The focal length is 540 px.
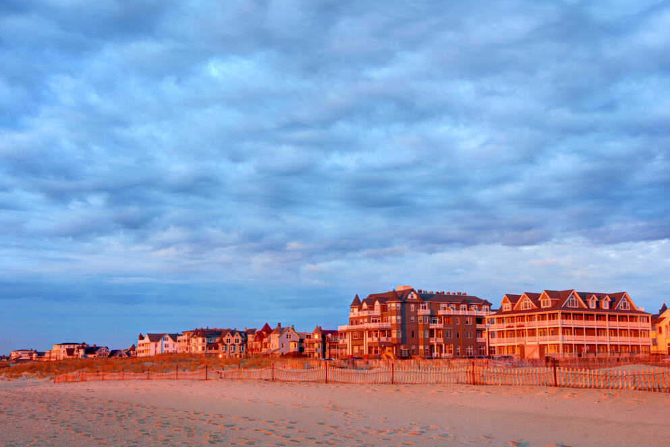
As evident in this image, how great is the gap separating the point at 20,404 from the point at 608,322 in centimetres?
6902

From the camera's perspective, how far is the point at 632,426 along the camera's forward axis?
14.1 metres

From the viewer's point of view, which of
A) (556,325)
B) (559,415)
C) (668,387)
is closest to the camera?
(559,415)

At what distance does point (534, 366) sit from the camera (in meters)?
34.4

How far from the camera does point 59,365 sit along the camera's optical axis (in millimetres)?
63009

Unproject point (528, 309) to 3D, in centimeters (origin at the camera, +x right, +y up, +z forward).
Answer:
(2607, -1163, 7179)

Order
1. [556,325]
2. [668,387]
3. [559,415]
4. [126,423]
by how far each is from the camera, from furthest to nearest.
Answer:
[556,325], [668,387], [559,415], [126,423]

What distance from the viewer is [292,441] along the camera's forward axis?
36.7 ft

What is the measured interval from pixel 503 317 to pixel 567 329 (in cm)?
1060

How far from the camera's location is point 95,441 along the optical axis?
10.8m

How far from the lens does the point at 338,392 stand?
24378 mm

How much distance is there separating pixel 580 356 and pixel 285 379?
123 feet

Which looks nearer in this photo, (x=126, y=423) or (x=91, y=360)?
(x=126, y=423)

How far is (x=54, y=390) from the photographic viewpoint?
95.6ft

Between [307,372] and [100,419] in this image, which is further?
[307,372]

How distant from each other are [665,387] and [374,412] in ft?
40.1

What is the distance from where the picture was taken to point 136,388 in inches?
1135

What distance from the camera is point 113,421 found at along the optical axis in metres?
14.2

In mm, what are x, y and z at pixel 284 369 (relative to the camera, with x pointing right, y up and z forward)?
(-3375, -9763, 35409)

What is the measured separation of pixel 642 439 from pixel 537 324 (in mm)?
60611

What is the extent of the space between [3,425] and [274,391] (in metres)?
13.4

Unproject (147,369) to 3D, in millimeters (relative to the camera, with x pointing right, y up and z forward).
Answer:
(-17858, -13940, 50549)

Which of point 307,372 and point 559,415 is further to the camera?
point 307,372
